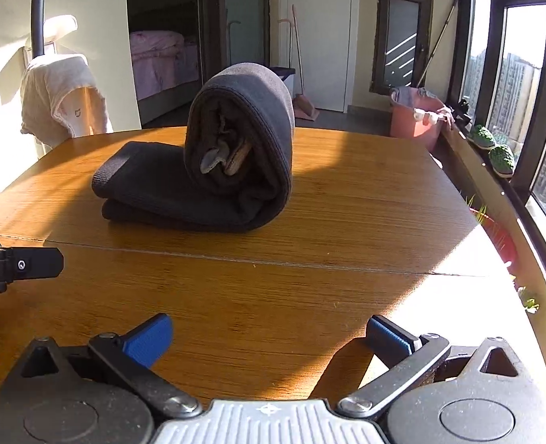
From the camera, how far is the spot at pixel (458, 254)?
About 7.8 in.
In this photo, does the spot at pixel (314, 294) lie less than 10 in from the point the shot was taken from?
Yep.
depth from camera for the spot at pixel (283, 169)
About 7.4 in.
